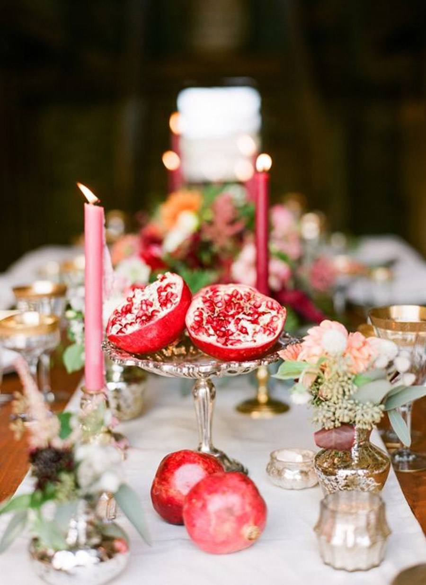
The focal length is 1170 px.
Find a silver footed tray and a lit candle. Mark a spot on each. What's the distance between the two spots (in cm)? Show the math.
Silver footed tray: at (202, 374), depth ≈ 114.0 cm
Lit candle: at (93, 290), depth ≈ 109.6 cm
Difference across the image ≈ 13.1 cm
Depth difference = 114.0 − 109.6 = 4.4 cm
Straight-line distance = √(difference across the image² + depth difference²) = √(13.1² + 4.4²) = 13.8 cm
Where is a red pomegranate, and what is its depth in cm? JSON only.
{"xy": [234, 321], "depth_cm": 116.4}
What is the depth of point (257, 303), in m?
1.183
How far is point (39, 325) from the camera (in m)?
1.290
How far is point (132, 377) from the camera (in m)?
1.394
